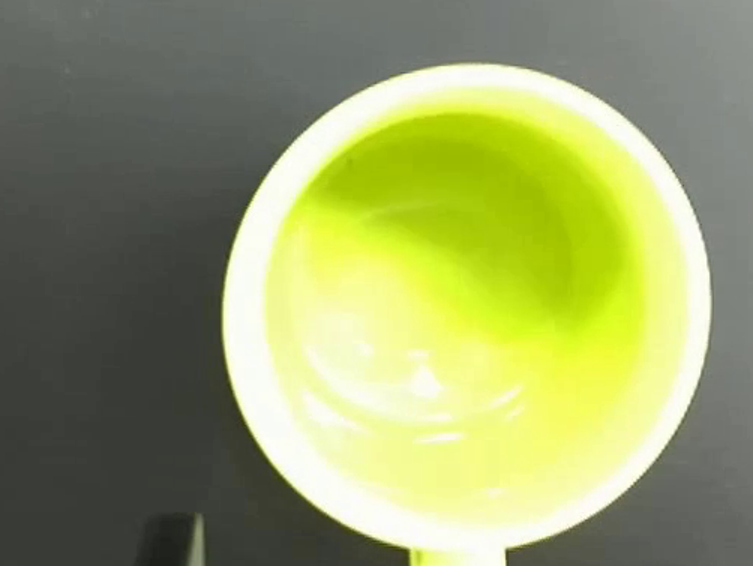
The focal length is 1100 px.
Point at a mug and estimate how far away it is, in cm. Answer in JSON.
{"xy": [468, 310], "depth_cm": 28.7}
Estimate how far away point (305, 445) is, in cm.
20.6
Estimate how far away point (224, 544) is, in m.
0.306
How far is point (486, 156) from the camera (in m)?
0.268
